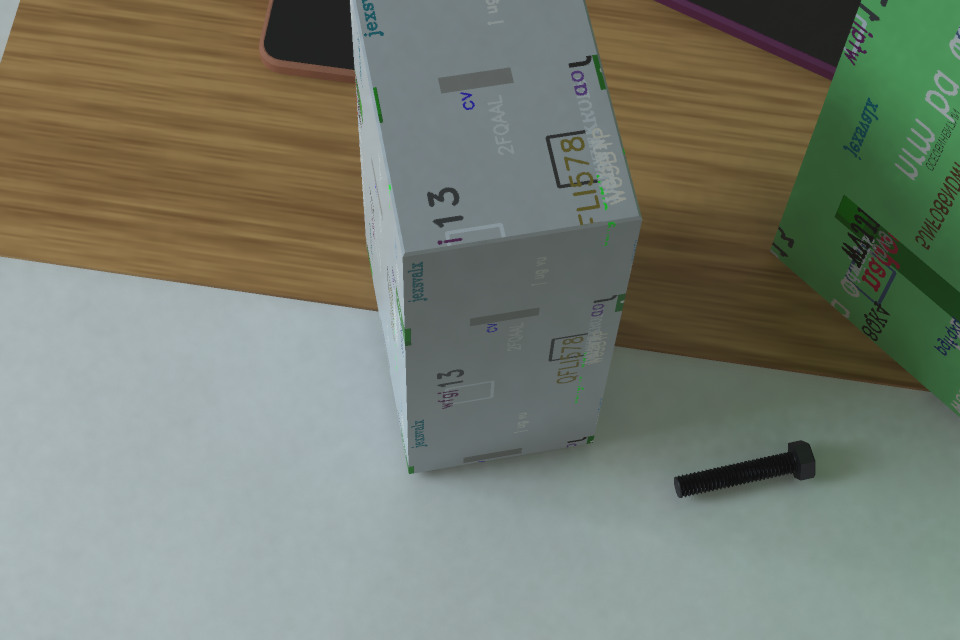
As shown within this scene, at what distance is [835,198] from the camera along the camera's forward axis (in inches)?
24.00

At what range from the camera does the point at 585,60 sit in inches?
20.00

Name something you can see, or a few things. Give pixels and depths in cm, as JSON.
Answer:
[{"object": "bolt", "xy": [750, 471], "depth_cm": 62.5}]

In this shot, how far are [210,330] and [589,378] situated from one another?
5.97 inches

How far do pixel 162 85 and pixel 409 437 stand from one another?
18.9cm

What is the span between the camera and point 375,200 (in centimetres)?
56.2

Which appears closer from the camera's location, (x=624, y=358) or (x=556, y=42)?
(x=556, y=42)

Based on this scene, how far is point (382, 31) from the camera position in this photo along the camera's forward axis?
1.674 feet

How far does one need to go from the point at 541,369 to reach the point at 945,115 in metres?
0.144

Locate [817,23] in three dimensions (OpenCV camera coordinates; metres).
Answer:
(0.132, -0.116, 0.705)

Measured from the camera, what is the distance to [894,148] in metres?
0.564

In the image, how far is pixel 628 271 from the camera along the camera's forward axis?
0.515 m

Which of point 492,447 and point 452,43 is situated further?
point 492,447

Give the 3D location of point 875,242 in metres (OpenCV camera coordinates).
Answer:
(0.133, -0.026, 0.609)

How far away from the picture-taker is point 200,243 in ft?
2.183

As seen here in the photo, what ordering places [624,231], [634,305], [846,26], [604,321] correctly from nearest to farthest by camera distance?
1. [624,231]
2. [604,321]
3. [634,305]
4. [846,26]

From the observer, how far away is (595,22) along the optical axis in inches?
28.03

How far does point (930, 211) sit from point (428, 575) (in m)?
0.205
